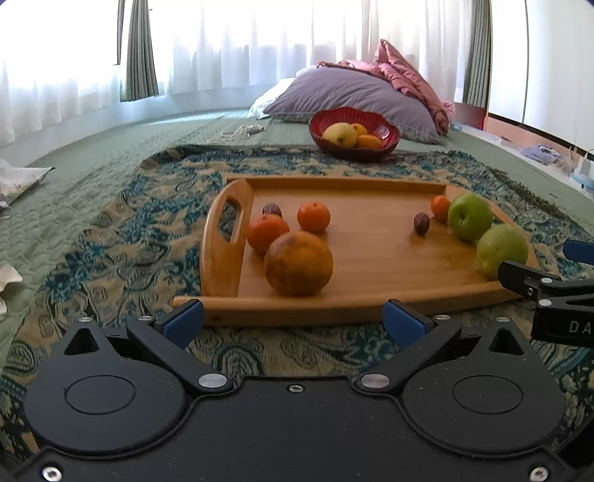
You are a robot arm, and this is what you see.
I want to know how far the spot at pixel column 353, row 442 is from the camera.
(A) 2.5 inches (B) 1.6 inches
B
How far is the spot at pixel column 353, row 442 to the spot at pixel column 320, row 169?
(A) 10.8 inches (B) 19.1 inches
B
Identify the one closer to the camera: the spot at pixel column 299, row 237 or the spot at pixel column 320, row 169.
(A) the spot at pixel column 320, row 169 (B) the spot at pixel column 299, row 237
B
